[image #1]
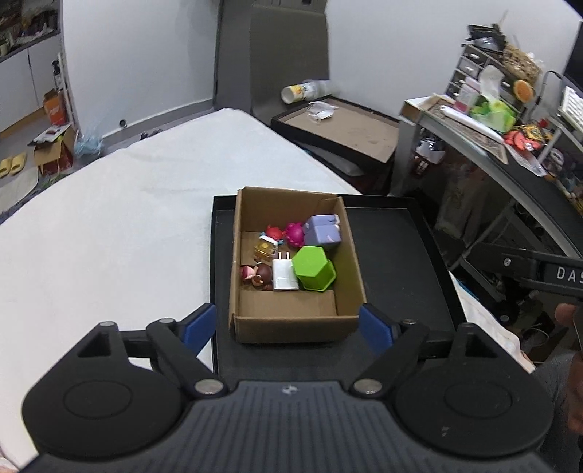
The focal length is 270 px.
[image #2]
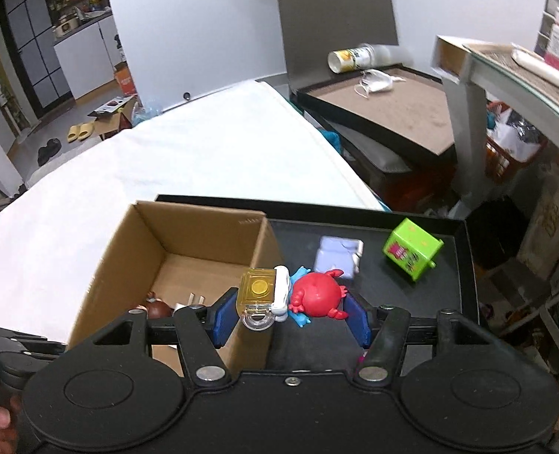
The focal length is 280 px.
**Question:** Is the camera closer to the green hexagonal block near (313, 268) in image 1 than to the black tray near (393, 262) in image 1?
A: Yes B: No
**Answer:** A

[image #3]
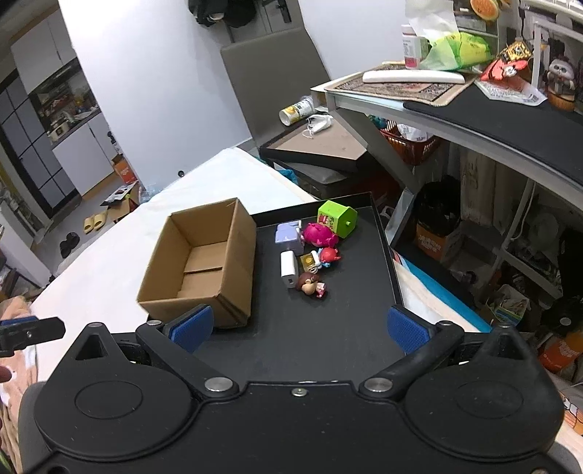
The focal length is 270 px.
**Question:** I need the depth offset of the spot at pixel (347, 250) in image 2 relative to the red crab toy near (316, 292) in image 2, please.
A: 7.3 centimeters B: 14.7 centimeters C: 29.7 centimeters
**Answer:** B

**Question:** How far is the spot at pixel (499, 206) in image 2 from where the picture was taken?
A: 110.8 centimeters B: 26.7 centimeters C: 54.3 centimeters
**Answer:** C

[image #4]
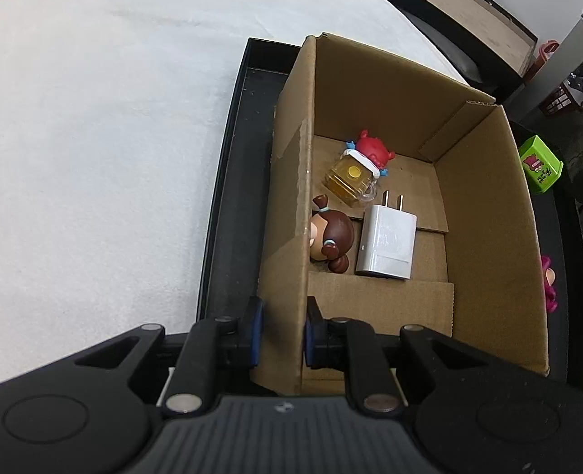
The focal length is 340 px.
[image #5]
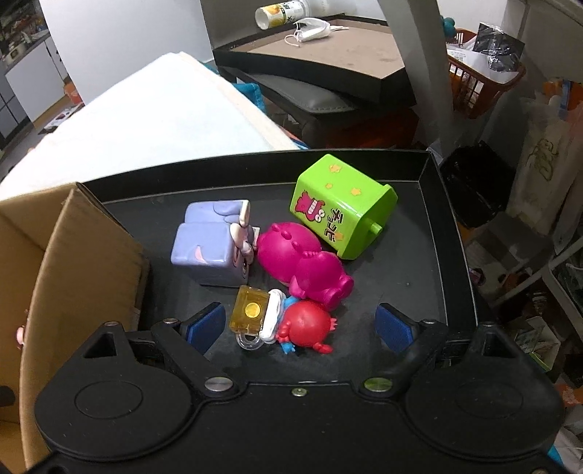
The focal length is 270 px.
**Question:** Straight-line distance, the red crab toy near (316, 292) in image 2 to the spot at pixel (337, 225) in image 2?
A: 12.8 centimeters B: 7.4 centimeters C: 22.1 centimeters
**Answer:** C

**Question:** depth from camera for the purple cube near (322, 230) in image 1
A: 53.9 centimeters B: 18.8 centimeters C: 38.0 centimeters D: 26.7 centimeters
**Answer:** C

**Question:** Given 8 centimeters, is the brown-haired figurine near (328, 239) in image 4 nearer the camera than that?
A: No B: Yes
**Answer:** A

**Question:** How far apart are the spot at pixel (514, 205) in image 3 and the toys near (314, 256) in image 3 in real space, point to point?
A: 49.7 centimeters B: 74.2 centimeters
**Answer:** A

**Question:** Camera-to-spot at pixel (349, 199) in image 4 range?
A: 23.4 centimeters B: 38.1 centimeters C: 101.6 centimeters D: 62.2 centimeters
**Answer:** A

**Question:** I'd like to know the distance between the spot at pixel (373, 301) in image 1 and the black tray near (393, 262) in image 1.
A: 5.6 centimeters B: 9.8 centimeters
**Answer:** B

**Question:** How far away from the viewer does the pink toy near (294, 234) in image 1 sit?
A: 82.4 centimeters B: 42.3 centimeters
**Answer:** B

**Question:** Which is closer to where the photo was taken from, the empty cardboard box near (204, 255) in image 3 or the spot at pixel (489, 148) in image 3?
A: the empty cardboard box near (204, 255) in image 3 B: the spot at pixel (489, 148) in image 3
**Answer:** B

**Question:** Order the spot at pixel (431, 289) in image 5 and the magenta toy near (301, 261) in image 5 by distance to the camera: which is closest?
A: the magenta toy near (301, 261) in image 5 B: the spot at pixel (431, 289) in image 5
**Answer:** A

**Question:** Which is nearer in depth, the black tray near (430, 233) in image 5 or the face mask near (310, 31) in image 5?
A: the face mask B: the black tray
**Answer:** B

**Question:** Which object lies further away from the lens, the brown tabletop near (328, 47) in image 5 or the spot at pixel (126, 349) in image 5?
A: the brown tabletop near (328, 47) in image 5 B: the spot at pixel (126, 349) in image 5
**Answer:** A

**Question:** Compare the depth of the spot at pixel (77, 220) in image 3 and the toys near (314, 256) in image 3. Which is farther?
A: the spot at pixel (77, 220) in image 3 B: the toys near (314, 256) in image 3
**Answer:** A

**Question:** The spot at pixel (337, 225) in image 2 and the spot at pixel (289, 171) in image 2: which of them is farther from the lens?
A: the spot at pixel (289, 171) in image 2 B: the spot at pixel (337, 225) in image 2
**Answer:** A

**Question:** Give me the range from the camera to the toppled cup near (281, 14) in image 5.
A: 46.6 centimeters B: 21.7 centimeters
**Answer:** A

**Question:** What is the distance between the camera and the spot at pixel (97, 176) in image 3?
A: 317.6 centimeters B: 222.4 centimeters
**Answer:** B

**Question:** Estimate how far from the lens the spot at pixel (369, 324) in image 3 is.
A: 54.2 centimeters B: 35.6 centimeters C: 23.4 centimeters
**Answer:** B

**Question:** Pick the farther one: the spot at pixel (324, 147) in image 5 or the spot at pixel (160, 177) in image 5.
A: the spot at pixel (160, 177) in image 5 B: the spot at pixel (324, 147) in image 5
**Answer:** B

